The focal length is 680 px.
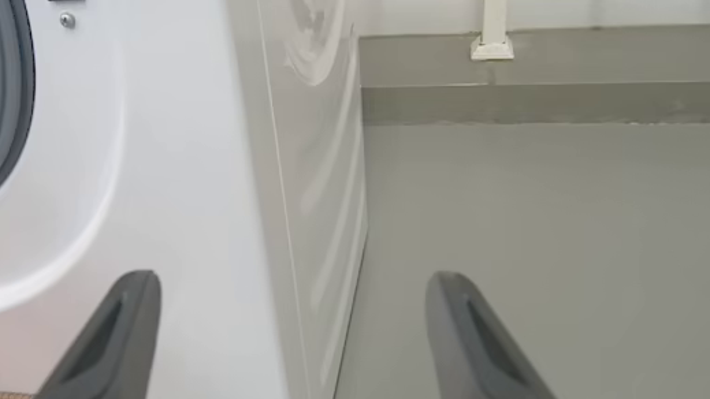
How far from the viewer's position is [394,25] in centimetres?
111.0

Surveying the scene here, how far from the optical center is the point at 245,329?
41.9cm

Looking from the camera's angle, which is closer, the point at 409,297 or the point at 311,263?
the point at 311,263

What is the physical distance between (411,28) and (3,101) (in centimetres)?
83.0

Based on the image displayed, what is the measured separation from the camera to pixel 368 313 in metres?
0.737

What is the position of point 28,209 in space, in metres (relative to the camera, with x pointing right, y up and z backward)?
(-0.211, -0.007, -0.415)

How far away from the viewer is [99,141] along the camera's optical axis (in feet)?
1.233

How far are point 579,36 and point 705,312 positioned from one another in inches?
22.02

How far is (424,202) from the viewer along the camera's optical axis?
2.989 ft

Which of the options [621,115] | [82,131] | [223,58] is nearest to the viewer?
[223,58]

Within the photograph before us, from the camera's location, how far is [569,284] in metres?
0.767

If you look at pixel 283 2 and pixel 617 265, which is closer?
pixel 283 2

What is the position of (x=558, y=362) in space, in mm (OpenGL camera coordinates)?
(192, -156, -671)

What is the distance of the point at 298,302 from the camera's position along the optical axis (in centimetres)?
47.1

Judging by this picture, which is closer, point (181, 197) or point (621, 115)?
point (181, 197)

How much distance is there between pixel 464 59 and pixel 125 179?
2.633 feet

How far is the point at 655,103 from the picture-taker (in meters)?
1.020

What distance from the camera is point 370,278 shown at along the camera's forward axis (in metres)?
0.789

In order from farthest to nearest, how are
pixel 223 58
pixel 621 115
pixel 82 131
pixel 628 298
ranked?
pixel 621 115
pixel 628 298
pixel 82 131
pixel 223 58

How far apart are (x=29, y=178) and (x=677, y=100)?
912mm

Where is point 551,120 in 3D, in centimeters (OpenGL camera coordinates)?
(29.6, 11.9, -105.8)

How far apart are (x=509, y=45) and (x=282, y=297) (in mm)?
771

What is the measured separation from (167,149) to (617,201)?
69.4cm
